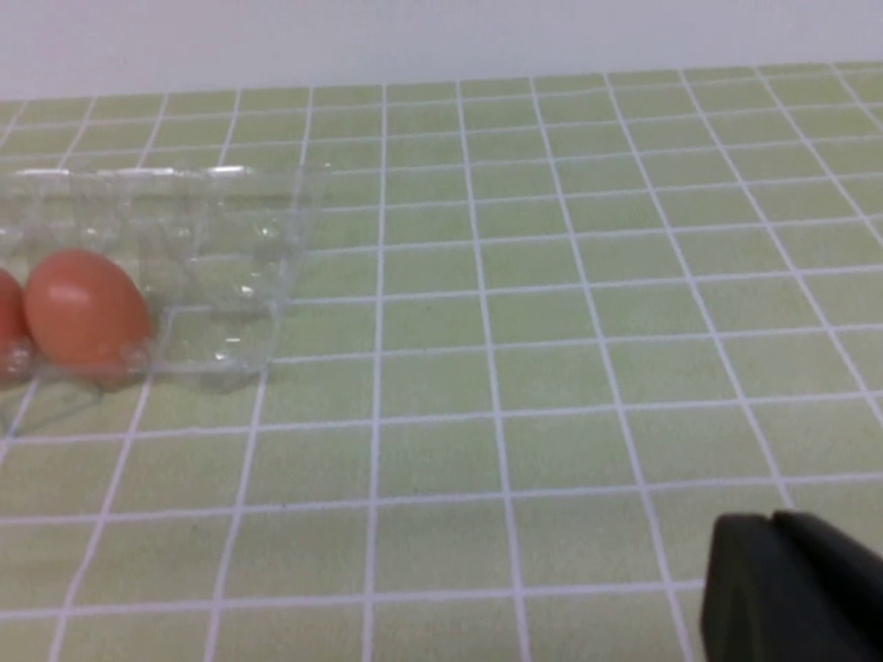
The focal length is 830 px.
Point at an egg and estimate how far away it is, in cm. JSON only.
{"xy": [87, 316], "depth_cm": 32.1}
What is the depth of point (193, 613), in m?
0.269
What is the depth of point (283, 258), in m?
0.412
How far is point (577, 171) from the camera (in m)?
0.462
